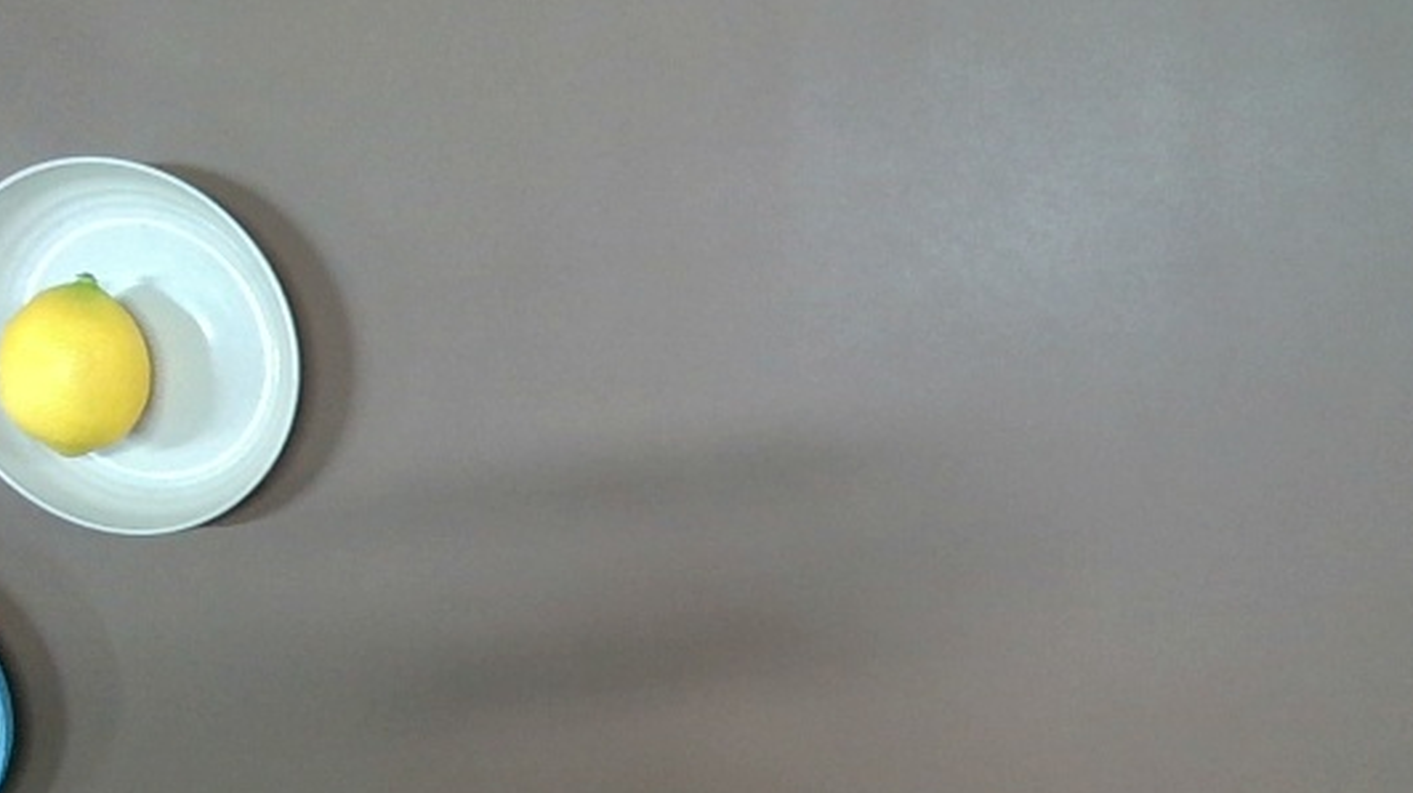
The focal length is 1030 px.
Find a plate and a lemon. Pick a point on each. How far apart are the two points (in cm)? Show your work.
Plate: at (126, 222), depth ≈ 54.6 cm
Lemon: at (73, 368), depth ≈ 50.6 cm
Difference in the image plane ≈ 8.5 cm
Depth difference = 54.6 - 50.6 = 4.0 cm
Total distance = sqrt(difference in the image plane^2 + depth difference^2) = sqrt(8.5^2 + 4.0^2) = 9.4 cm
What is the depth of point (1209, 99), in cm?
51.9
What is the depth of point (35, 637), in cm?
60.2
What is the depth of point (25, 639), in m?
0.602
